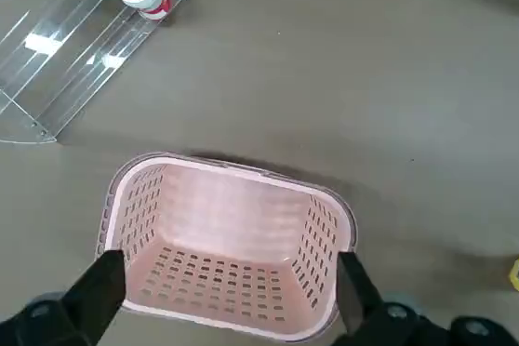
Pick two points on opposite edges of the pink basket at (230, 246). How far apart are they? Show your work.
Physical span ≈ 20.2 cm
Edges: (210, 325), (241, 166)
Span in pixels = √((241 − 210)² + (325 − 166)²) = 162 px
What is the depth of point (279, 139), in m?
0.593
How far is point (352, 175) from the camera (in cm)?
59.9
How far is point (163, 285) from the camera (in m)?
0.489
